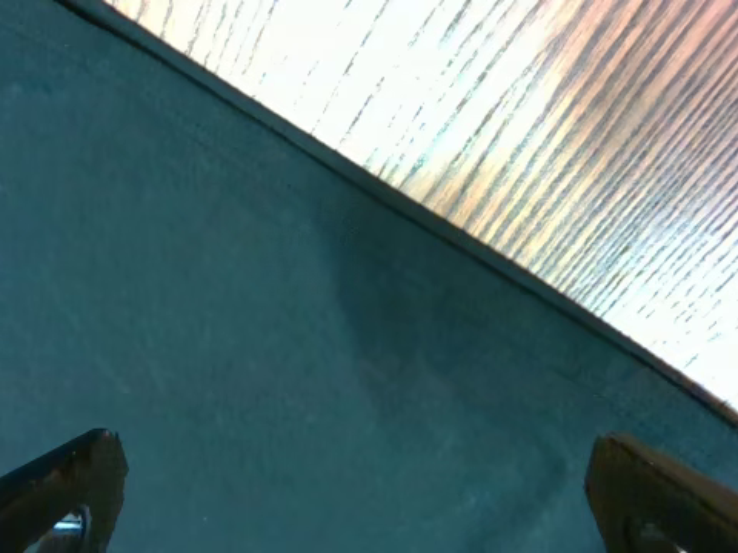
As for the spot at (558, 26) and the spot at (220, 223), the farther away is the spot at (220, 223).
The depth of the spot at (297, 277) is 18.3 centimeters.
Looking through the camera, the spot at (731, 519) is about 6.2 centimeters away.
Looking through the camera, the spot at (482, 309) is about 17.0 centimeters away.
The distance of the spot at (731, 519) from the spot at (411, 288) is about 11.8 centimeters.
